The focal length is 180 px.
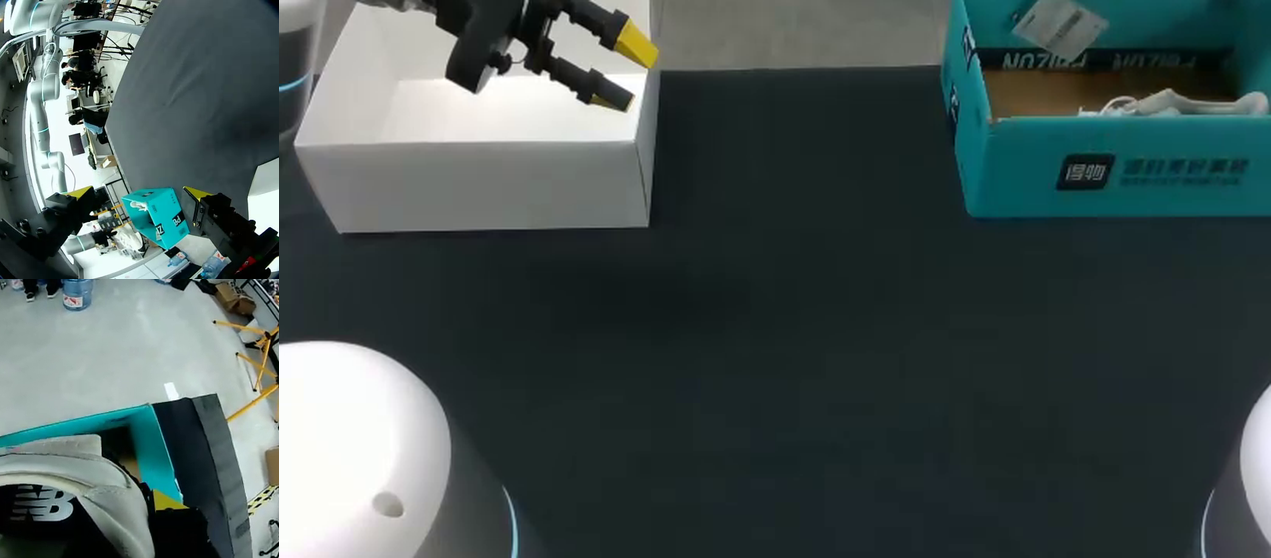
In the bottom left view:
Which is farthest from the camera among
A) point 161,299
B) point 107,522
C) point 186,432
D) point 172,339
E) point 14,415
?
point 161,299

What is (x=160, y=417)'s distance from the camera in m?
0.43

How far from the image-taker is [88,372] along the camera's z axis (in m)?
1.23

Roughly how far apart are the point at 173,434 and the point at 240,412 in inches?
48.77

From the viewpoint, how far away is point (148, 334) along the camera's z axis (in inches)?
58.18

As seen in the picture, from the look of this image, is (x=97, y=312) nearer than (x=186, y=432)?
No

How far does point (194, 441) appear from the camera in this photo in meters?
0.45

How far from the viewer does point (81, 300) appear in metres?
1.26

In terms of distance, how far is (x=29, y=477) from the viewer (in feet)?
0.21

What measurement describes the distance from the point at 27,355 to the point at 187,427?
1.30m

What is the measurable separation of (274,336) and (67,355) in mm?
2605

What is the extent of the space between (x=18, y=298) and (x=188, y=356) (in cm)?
186.2

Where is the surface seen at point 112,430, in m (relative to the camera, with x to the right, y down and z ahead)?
(-0.055, 0.025, 0.371)

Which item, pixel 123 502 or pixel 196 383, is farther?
pixel 196 383

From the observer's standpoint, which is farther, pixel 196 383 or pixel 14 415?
pixel 196 383

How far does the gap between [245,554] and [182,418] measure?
1.724ft

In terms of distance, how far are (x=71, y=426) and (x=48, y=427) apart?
0.03 m

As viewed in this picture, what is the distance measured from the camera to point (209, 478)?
1.413 ft

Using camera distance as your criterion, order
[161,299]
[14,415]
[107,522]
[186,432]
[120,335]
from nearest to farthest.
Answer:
[107,522] → [186,432] → [14,415] → [120,335] → [161,299]

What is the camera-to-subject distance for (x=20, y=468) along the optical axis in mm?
65

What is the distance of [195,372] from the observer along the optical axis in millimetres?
1506

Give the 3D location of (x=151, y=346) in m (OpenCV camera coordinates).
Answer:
(0.100, -0.613, 1.445)

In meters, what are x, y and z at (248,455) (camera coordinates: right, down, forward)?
(1.042, 0.350, 1.458)
